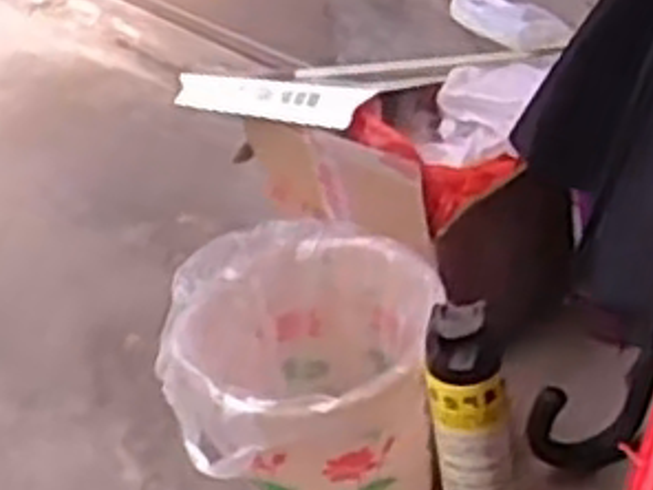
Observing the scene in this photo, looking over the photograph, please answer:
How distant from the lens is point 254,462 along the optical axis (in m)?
1.119

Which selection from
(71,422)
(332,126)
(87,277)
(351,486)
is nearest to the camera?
(351,486)

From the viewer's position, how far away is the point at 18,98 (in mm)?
1947

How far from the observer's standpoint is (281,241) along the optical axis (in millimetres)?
1203

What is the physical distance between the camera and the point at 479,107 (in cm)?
123.9

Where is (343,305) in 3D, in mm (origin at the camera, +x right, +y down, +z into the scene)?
(16, 57, 1233)

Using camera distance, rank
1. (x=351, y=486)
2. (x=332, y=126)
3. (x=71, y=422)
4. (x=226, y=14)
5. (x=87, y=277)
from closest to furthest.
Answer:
1. (x=351, y=486)
2. (x=332, y=126)
3. (x=71, y=422)
4. (x=87, y=277)
5. (x=226, y=14)

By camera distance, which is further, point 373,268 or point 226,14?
point 226,14

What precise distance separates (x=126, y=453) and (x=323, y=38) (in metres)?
0.568

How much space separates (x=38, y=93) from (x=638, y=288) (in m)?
1.155

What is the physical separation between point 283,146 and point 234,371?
0.768 ft

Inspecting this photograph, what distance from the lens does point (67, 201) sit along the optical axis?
1710mm

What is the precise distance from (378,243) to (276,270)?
98 mm

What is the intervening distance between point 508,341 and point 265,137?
325 mm

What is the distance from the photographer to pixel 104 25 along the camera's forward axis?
1987 millimetres

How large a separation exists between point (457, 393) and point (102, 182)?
2.694ft

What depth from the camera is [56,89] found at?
193.1 centimetres

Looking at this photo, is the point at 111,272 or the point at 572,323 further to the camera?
the point at 111,272

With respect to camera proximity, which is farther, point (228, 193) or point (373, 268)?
point (228, 193)

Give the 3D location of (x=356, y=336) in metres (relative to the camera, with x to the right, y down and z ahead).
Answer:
(0.029, 0.088, 1.250)

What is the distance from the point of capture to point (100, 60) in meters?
1.953

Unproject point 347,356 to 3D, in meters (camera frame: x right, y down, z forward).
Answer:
(0.021, 0.109, 1.273)

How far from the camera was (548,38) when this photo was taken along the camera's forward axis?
121.1 centimetres
